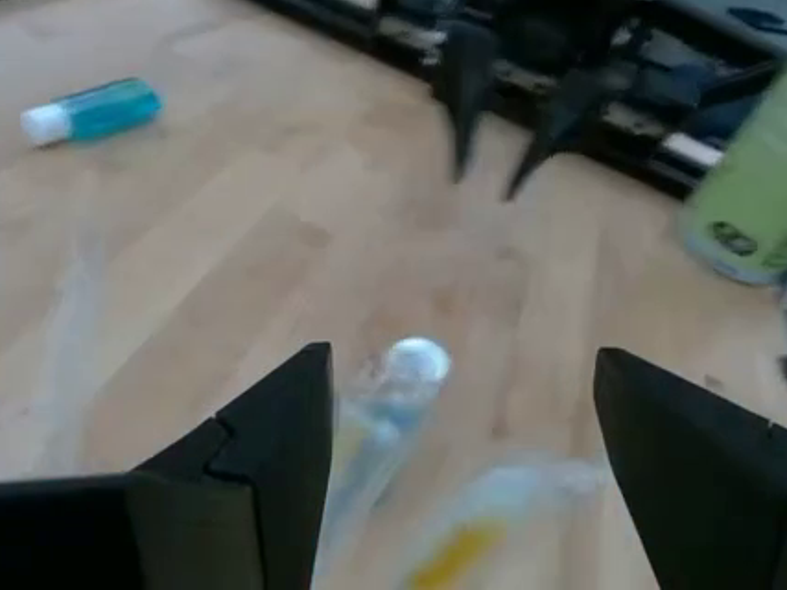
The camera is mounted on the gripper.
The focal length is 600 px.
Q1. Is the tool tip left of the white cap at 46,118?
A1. nope

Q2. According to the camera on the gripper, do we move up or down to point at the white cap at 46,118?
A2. up

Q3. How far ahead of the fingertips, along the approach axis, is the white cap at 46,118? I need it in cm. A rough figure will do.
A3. approx. 29 centimeters

